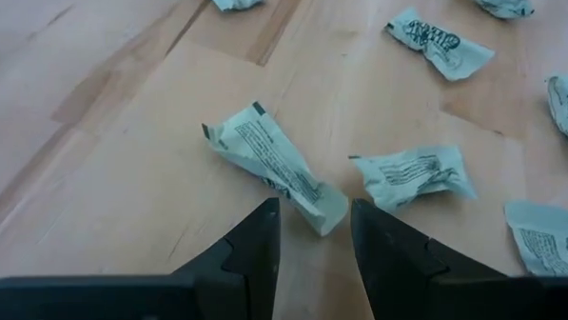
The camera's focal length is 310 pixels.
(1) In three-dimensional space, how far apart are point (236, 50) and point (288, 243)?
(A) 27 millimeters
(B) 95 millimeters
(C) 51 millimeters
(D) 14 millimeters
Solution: B
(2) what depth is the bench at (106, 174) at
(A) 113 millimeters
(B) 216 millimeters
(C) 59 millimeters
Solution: A
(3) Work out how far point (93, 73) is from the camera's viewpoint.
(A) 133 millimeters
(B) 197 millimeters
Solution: A
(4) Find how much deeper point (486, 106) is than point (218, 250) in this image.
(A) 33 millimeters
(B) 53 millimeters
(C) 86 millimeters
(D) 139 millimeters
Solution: C
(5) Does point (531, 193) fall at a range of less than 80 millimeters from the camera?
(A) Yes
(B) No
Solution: B
